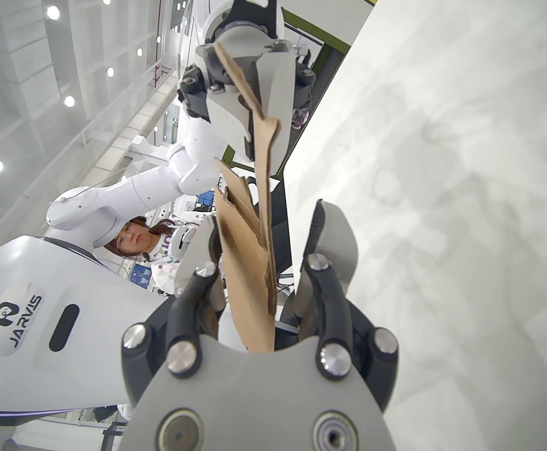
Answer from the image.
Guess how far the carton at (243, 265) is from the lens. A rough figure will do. 111 millimeters.
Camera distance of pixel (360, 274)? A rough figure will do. 288 millimeters.
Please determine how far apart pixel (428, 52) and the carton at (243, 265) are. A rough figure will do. 346 millimeters.
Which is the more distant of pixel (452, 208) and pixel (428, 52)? Pixel (428, 52).
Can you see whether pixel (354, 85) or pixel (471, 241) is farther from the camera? Pixel (354, 85).
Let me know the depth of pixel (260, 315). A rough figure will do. 110 millimeters.
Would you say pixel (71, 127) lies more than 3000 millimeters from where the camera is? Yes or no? Yes.
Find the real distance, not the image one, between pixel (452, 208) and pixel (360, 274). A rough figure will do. 144 millimeters.
